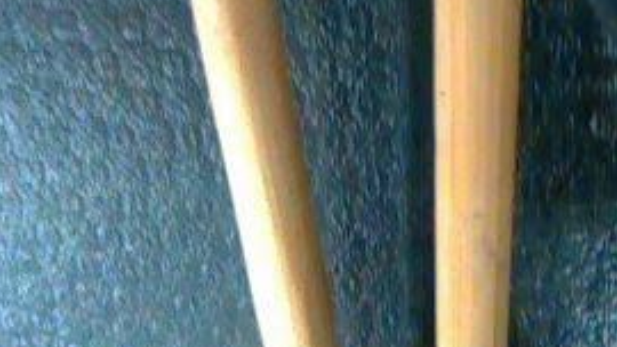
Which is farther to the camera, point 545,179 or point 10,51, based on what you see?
point 10,51

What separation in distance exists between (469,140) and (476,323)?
2.1 cm

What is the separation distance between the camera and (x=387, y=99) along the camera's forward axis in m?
0.087

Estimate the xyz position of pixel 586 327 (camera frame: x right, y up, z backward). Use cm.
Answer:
(3.4, -1.9, -8.7)

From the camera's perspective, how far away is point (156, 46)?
97mm

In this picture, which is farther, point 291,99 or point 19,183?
point 19,183

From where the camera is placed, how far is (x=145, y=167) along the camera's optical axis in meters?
0.104

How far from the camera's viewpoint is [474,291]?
0.264ft

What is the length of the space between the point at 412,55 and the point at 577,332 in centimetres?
3.9

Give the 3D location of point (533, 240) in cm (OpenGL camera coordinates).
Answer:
(2.7, -0.8, -8.5)

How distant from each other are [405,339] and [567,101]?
0.038 m

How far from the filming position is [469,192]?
79mm

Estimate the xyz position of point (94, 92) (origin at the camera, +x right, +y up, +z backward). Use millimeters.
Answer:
(-27, 10, -103)

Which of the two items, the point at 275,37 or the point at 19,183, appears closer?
the point at 275,37

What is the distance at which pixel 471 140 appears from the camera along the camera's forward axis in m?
0.077

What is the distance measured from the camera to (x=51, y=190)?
11.0 centimetres

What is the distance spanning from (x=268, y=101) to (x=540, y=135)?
32 millimetres

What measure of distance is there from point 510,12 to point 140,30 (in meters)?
0.047

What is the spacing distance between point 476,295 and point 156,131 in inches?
1.84

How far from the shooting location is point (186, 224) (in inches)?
4.10

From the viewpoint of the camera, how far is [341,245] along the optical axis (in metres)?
0.095
